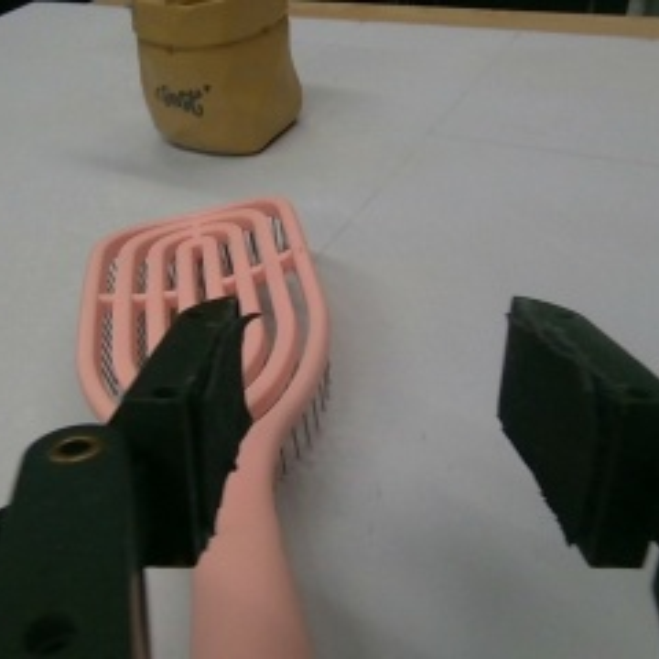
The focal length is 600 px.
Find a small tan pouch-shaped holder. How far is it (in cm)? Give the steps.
Pixel: (218, 78)
Endpoints: (141, 76), (297, 76)
Span in the image = 297 - 141 = 156 px
Actual span ≈ 8.1 cm
Depth = focal length * actual span / span in the image = 600 * 8.1 / 156 = 31.2 cm
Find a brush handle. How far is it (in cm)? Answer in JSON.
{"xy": [248, 610], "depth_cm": 12.2}
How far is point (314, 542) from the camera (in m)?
0.157
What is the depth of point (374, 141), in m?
0.310
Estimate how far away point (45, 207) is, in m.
0.306
